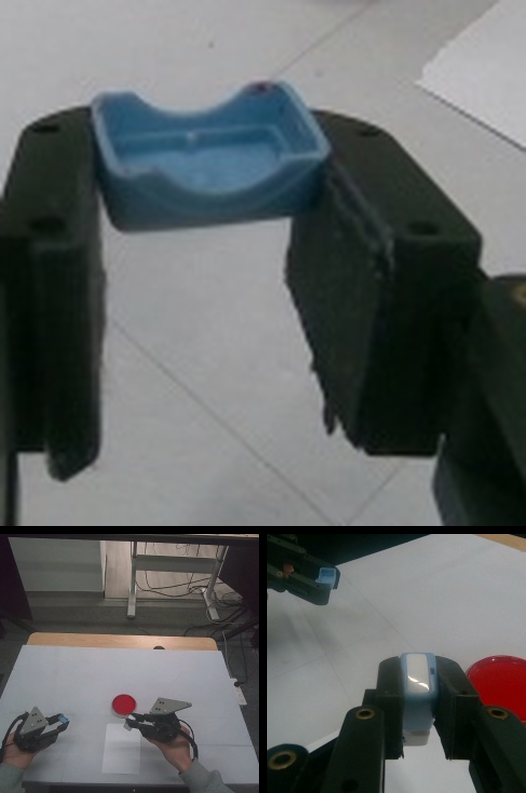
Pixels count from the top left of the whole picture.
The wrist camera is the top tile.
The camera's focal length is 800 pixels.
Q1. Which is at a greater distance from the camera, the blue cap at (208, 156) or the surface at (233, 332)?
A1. The surface at (233, 332), I'd say.

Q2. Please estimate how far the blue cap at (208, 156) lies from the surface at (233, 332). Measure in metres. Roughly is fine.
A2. Looks like 0.10 m.

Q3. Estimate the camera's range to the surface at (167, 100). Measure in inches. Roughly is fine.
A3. 9 in or so.

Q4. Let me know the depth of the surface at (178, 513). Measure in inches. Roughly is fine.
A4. Roughly 6 in from the viewpoint.

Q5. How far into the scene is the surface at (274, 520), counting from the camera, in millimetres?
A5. Its depth is about 155 mm.

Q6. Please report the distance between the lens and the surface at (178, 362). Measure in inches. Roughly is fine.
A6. Around 7 in.

